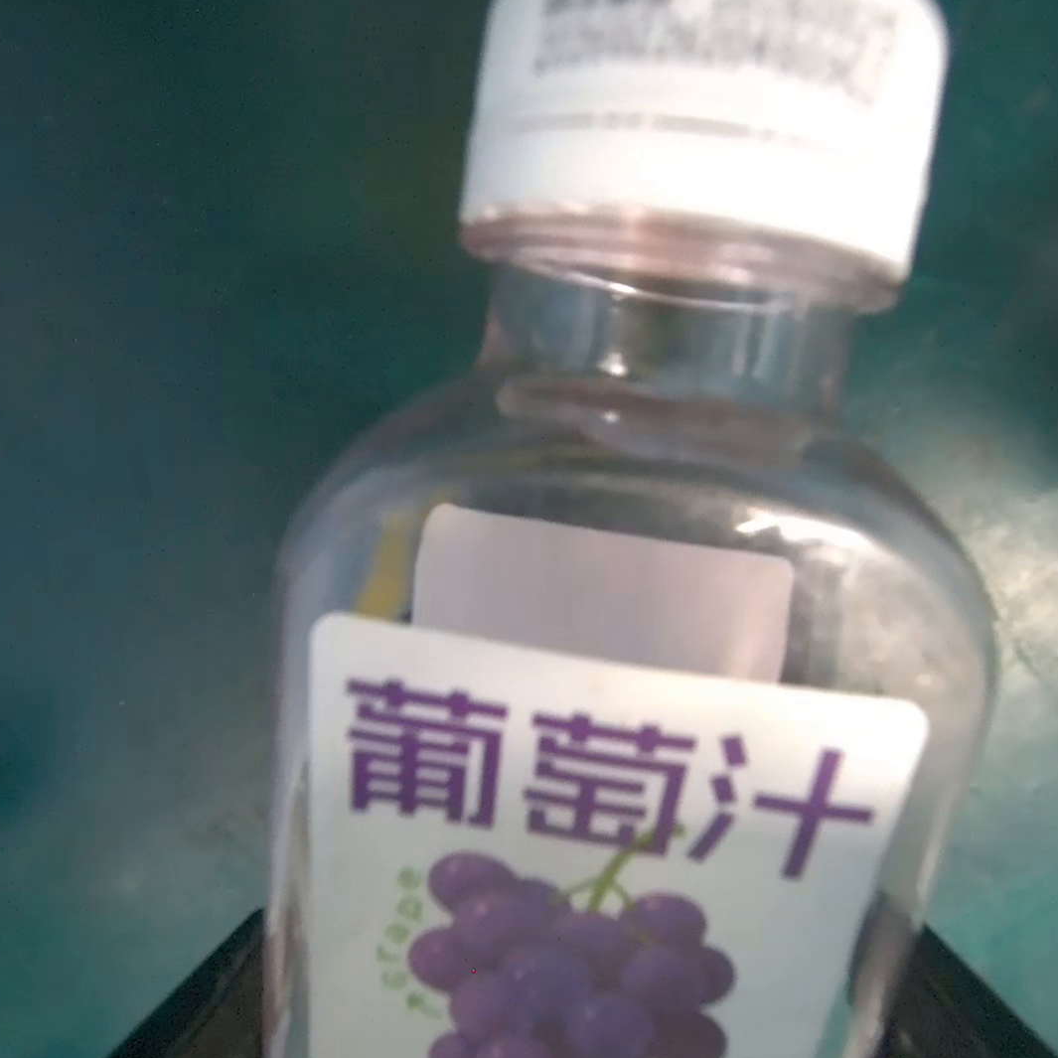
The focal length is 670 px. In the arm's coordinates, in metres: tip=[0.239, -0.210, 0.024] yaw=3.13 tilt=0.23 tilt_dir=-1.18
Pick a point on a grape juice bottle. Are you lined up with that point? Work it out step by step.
Grape juice bottle: pixel (608, 718)
Where the gripper would land: (563, 854)
Gap right in the picture ≈ 0.007 m
Gap up in the picture ≈ 0.046 m
Picture right, in the arm's axes = (cos(yaw), sin(yaw)) = (cos(3.13), sin(3.13)) = (-1.000, 0.012)
Picture up, in the arm's axes = (-sin(yaw), cos(yaw)) = (-0.012, -1.000)
Move = gap right × picture right + gap up × picture up = 0.007 × (-1.000, 0.012) + 0.046 × (-0.012, -1.000) = (-0.008, -0.046) m
Goal = tip + move = (0.239, -0.210) + (-0.008, -0.046) = (0.231, -0.256) m
Length of the move = √((-0.008)² + (-0.046)²) = 0.047 m
Lined up (within 0.02 m)? 0.047 ≥ 0.02, so no
